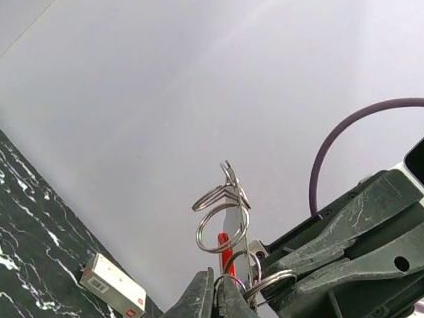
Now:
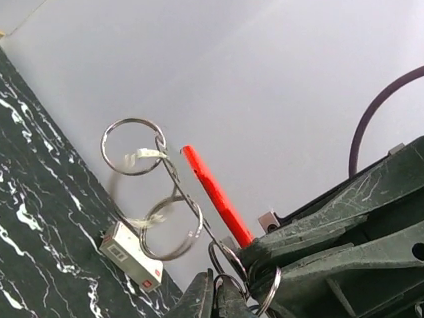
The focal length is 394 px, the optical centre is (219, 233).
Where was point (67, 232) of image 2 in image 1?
[45, 269]
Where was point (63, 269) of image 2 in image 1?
[43, 306]
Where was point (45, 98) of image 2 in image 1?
[17, 138]
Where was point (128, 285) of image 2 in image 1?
[111, 316]
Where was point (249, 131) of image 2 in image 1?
[220, 154]
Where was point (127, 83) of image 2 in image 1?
[97, 117]
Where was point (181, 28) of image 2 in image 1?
[145, 61]
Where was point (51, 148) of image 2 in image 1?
[25, 187]
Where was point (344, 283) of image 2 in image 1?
moved
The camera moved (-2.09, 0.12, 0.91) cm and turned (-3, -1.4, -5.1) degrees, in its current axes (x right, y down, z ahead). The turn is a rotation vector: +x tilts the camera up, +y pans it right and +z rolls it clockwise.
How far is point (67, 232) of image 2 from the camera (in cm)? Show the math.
Same point in image 1: (45, 269)
Lens distortion: small
Without the rotation = (45, 269) rotated by (3, 1.4, 5.1) degrees = (55, 233)
Parallax in x = 55 − 67 = -12 px
Pixels from centre = 55 − 219 = -164 px
Depth = (focal length × move right − pixels from centre × move ahead) / parallax = (394 × (-2.09) − (-164) × 0.91) / (-12) = (-823.46 − (-149.24)) / (-12) = -674.22 / (-12) = 56.2 cm
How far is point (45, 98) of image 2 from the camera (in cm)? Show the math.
Same point in image 1: (17, 138)
Lens distortion: small
Without the rotation = (17, 138) rotated by (3, 1.4, 5.1) degrees = (36, 100)
Parallax in x = 36 − 45 = -9 px, too small to triangulate
Estimated depth ≈ 71.8 cm
